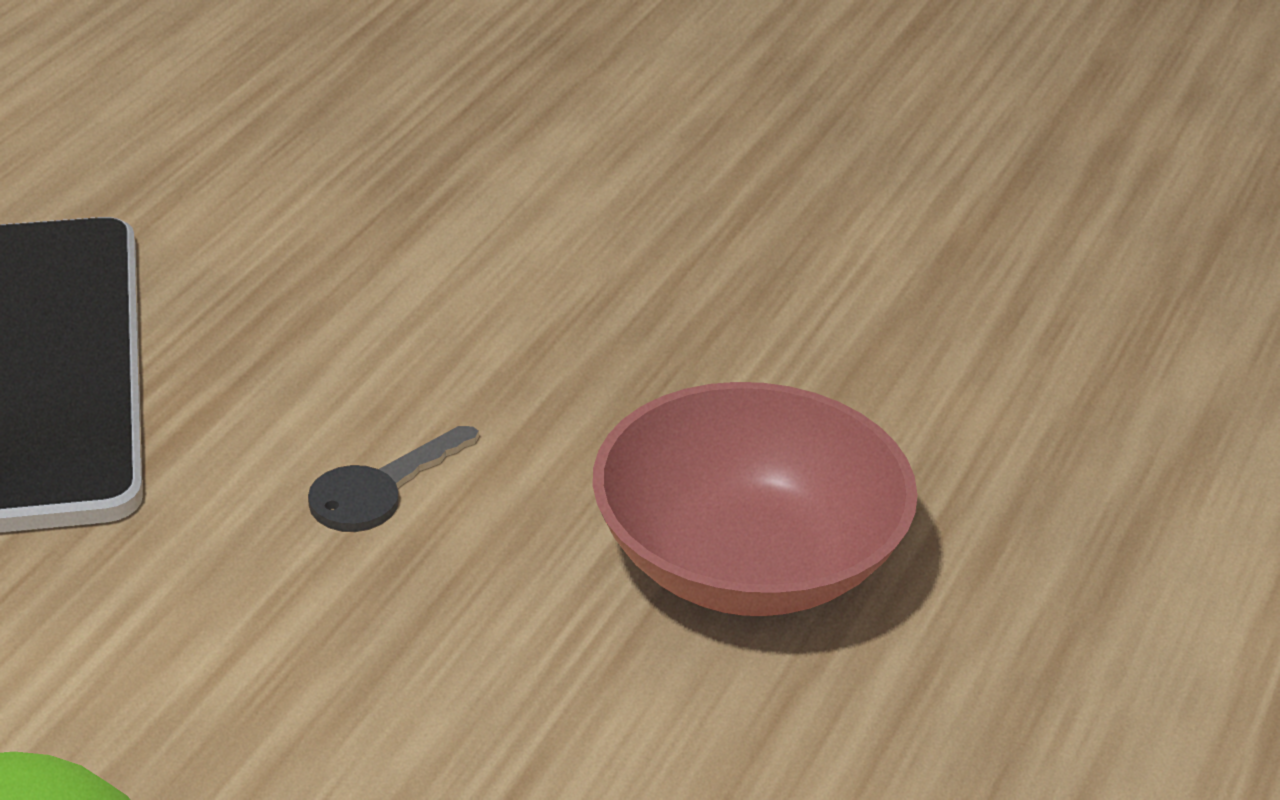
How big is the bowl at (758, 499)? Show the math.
Physical span ≈ 8.6 cm
Edges: (596, 499), (916, 499)
Span in pixels = 916 - 596 = 320 px
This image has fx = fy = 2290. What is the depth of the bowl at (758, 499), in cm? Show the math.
Depth = focal length × physical span / span in pixels = 2290 × 8.6 / 320 = 61.5 cm
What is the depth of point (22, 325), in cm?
69.2
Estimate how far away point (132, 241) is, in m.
0.731
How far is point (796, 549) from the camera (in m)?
0.631
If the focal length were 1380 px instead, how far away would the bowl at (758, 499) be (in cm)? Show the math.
Depth = focal length × physical span / span in pixels = 1380 × 8.6 / 320 = 37.1 cm
